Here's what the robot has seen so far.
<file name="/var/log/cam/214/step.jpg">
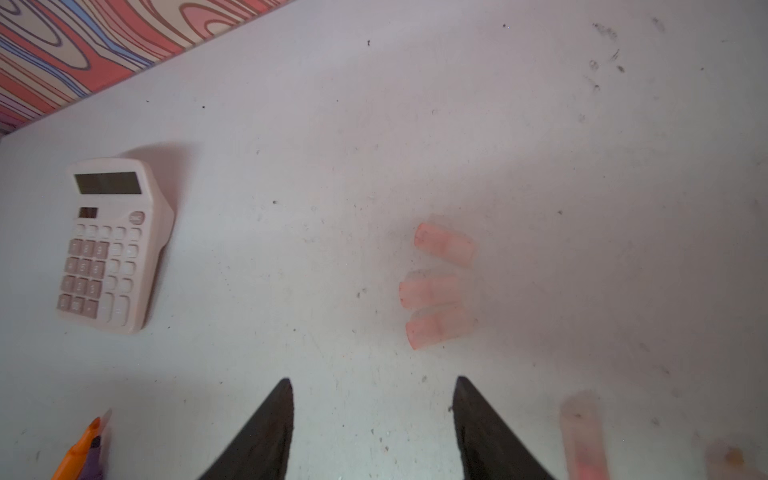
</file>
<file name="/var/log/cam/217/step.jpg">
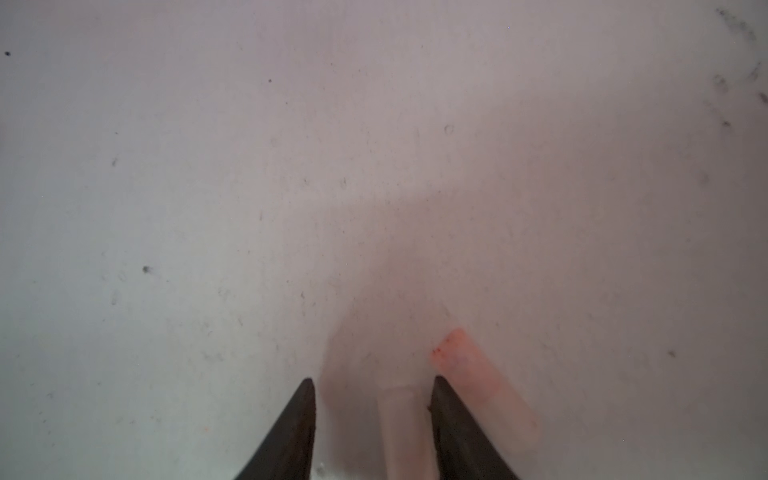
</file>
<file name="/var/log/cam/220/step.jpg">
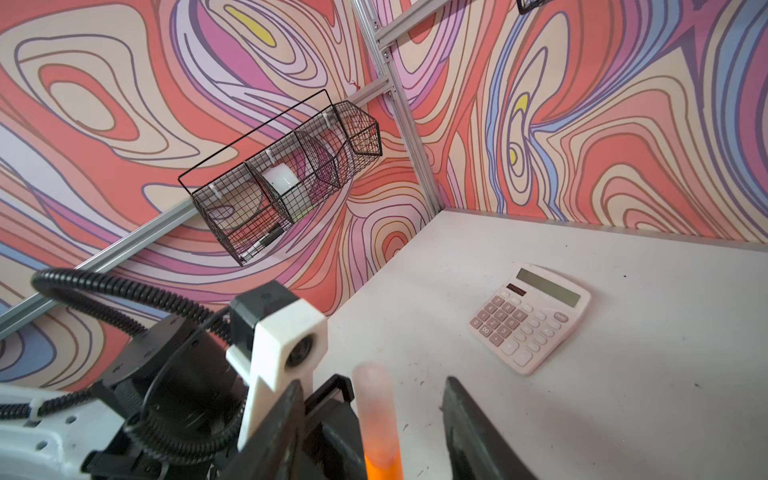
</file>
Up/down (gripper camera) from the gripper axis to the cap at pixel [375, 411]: Down.
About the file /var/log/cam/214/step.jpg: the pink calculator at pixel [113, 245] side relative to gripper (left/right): Left.
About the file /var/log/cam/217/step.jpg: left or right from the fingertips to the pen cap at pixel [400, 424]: Right.
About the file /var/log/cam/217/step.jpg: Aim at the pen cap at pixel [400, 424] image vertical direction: Down.
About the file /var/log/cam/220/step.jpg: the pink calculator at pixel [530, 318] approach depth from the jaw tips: 0.243 metres.
